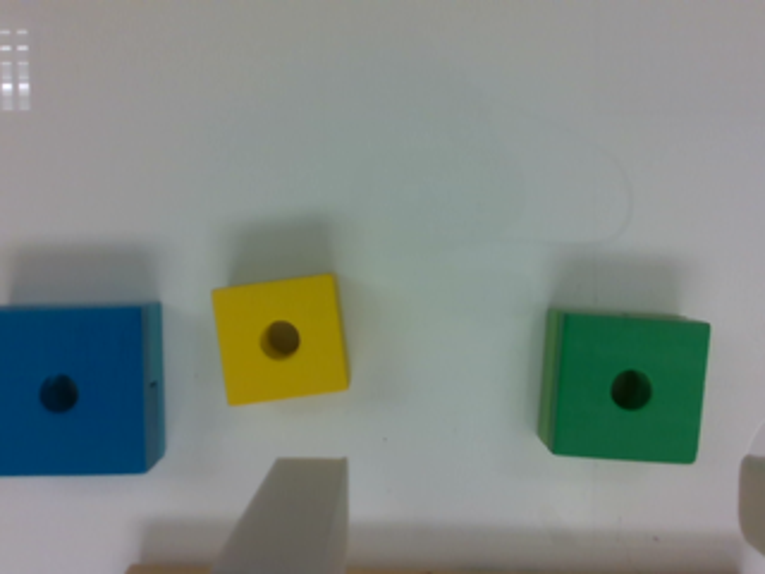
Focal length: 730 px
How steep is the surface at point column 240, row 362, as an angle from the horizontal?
3°

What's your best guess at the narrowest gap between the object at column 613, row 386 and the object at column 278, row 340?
8 cm

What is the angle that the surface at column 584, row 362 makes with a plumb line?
88°

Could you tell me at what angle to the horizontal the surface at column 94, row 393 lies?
3°

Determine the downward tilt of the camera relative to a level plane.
86°

